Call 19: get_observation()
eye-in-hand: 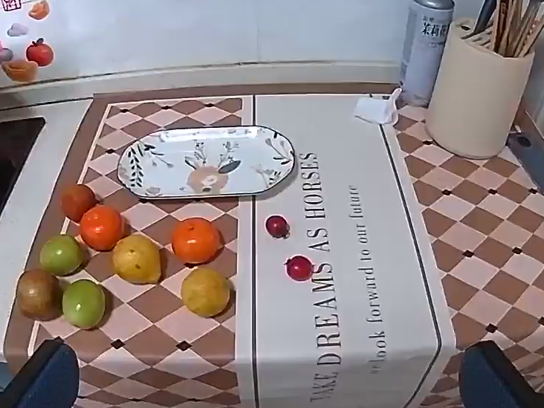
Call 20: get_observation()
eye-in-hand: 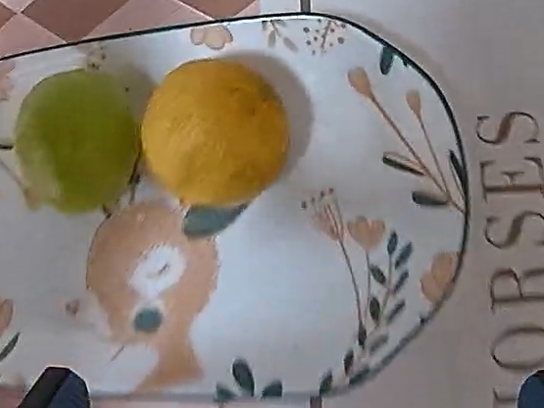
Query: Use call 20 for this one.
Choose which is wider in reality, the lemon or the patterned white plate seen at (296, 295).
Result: The patterned white plate.
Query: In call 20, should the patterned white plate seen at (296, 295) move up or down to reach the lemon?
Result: Up.
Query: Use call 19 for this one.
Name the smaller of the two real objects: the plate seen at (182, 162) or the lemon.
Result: The lemon.
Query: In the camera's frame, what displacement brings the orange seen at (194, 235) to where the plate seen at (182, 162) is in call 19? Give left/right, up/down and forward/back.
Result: Left by 4.5 cm, up by 11.1 cm, forward by 14.6 cm.
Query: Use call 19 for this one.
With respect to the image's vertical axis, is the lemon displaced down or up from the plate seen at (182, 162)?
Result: Down.
